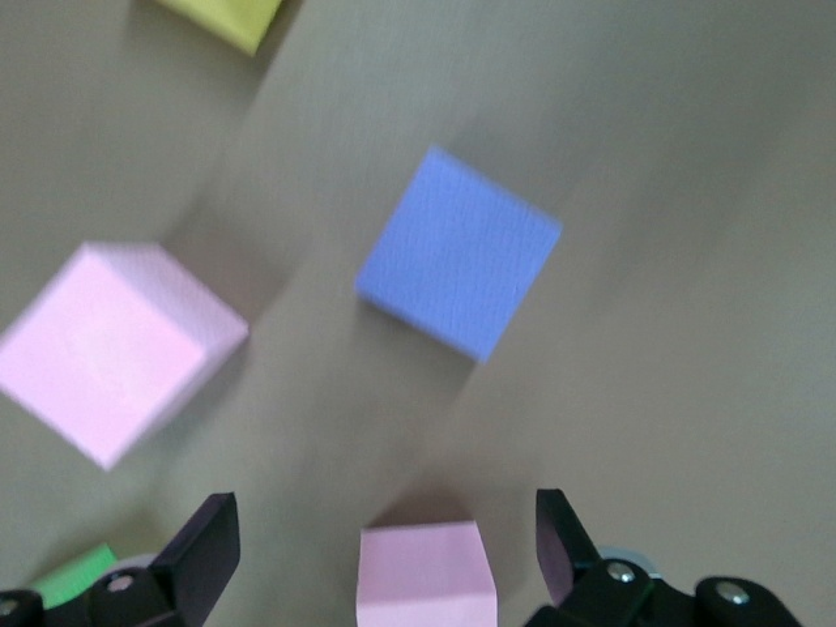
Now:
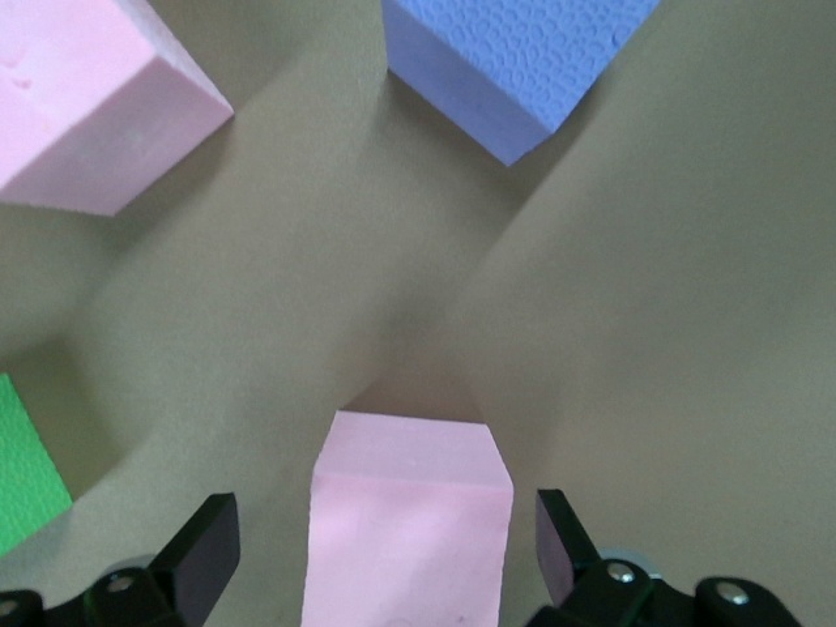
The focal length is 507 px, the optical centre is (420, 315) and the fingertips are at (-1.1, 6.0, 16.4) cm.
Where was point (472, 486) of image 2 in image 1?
[467, 597]
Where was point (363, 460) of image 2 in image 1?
[388, 584]
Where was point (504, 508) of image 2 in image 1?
[492, 612]
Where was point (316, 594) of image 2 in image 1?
out of view
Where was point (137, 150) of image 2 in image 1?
[189, 389]
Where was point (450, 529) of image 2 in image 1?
out of view
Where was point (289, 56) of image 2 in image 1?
[284, 280]
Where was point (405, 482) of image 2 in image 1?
[421, 607]
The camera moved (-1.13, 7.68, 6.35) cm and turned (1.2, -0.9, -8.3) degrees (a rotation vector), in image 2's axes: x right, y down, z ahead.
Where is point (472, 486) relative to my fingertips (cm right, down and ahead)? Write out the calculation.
Same point in image 1: (467, 597)
Lens distortion: small
With the camera's turn undone = (467, 597) rotated by (-1.2, 0.9, 8.3) degrees = (433, 616)
Shift in y = 616 - 486 = 130 px
Pixels from centre = 616 - 315 = 301 px
Depth = (focal length * move down - pixels from centre * move ahead) / shift = (507 * 7.68 - 301 * 6.35) / 130 = (3893.76 - 1911.35) / 130 = 1982.41 / 130 = 15.2 cm
Right of the camera = (x - centre x) * depth / focal length = (472 - 420) * 15.2 / 507 = 1.6 cm
Down from the camera = (y - centre y) * depth / focal length = (486 - 315) * 15.2 / 507 = 5.1 cm
From the fingertips = (right, down, depth) - fingertips = (1.6, 5.1, 15.2) - (-1.1, 6.0, 16.4) = (2.7, -0.9, -1.2) cm
Between the fingers? maybe
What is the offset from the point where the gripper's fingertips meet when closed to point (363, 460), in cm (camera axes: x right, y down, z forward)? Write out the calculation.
Same point in image 1: (388, 584)
Lens distortion: small
With the camera's turn undone = (388, 584) rotated by (-1.2, 0.9, 8.3) degrees = (356, 590)
Shift in y = 590 - 460 = 130 px
Pixels from centre = 590 - 315 = 275 px
Depth = (focal length * move down - pixels from centre * move ahead) / shift = (507 * 7.68 - 275 * 6.35) / 130 = (3893.76 - 1746.25) / 130 = 2147.51 / 130 = 16.5 cm
Right of the camera = (x - centre x) * depth / focal length = (363 - 420) * 16.5 / 507 = -1.9 cm
Down from the camera = (y - centre y) * depth / focal length = (460 - 315) * 16.5 / 507 = 4.7 cm
From the fingertips = (right, down, depth) - fingertips = (-1.9, 4.7, 16.5) - (-1.1, 6.0, 16.4) = (-0.8, -1.3, 0.1) cm
Between the fingers? maybe
